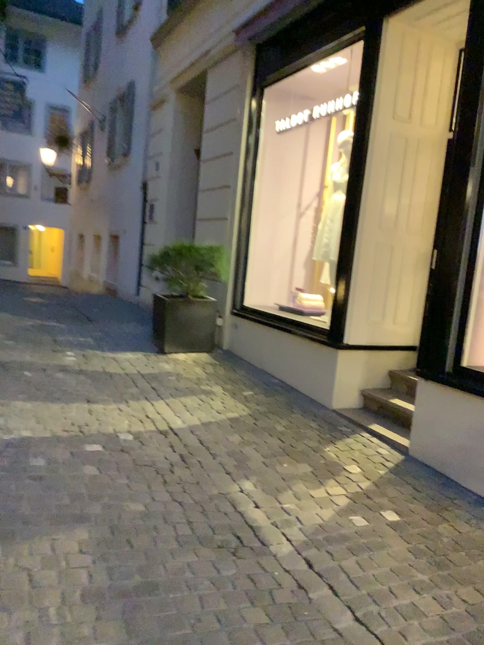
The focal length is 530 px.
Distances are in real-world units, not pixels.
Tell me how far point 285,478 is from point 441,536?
889 mm

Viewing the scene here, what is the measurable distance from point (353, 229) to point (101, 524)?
2.98 m

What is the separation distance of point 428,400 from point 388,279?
55.7 inches

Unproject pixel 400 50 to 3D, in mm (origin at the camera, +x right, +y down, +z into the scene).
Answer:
(1279, -2123, 4277)

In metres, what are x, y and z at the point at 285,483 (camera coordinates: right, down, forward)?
(0.25, 0.96, 3.06)

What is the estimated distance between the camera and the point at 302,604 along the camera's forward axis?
6.81 ft

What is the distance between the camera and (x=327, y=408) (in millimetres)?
4438

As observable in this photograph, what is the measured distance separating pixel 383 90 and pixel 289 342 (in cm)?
226

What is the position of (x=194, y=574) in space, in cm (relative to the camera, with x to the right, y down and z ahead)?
(-19, 103, 213)

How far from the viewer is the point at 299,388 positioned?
4711 mm

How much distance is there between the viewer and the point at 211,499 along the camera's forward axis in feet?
9.14

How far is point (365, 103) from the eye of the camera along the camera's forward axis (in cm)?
425

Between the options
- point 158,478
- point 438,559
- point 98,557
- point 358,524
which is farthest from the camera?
point 158,478

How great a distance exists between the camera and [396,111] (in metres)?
4.36

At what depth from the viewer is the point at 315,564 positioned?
2.34m

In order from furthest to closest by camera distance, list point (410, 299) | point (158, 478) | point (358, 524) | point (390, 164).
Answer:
point (410, 299), point (390, 164), point (158, 478), point (358, 524)

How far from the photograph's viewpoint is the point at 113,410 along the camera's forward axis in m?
3.85

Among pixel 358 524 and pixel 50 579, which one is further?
pixel 358 524

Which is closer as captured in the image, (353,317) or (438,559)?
(438,559)

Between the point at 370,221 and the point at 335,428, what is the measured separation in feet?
5.58

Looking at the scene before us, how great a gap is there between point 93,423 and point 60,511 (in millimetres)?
1176

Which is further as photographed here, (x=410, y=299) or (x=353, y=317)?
(x=410, y=299)

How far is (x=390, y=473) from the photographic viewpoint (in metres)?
3.28
